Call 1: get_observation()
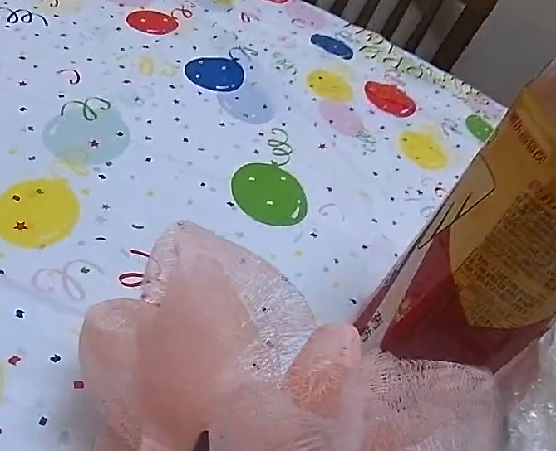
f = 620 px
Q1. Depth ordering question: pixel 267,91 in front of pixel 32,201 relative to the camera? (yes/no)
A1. no

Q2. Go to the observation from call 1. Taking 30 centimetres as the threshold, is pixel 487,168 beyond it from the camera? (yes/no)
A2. no

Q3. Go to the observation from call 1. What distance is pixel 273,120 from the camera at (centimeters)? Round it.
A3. 39

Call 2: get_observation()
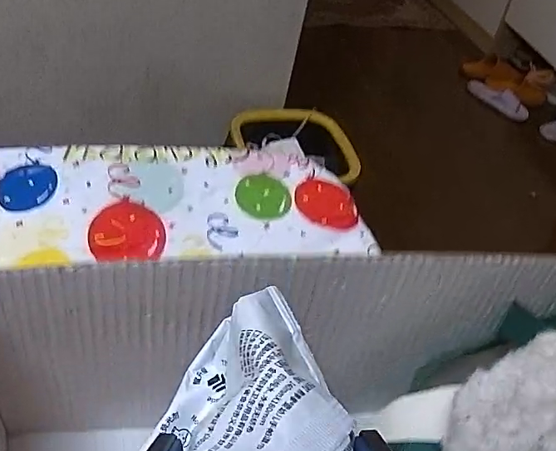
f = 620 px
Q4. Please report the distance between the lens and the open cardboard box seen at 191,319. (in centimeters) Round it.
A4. 21

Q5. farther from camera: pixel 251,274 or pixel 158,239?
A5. pixel 158,239

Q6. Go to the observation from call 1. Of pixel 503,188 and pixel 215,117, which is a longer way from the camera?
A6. pixel 215,117

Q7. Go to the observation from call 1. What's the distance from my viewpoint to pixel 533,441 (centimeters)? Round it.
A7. 24

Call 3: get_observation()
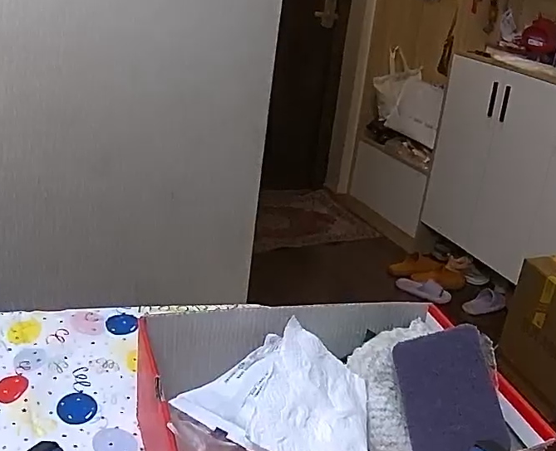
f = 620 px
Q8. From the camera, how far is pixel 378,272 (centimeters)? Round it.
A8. 268

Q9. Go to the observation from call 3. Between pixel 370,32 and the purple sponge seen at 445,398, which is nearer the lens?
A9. purple sponge seen at 445,398

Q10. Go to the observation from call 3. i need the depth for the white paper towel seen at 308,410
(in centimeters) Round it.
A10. 41

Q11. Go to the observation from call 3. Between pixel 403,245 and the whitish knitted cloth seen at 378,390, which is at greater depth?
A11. pixel 403,245

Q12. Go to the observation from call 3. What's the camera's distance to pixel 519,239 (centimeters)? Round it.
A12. 226

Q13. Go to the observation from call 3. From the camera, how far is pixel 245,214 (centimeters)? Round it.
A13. 152

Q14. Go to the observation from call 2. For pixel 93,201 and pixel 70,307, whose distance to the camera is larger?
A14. pixel 93,201

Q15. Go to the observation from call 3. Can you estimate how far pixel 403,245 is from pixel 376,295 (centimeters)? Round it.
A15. 54

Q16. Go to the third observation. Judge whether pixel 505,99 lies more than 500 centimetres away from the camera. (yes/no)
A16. no

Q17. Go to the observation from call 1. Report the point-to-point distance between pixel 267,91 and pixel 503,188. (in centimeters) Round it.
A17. 24

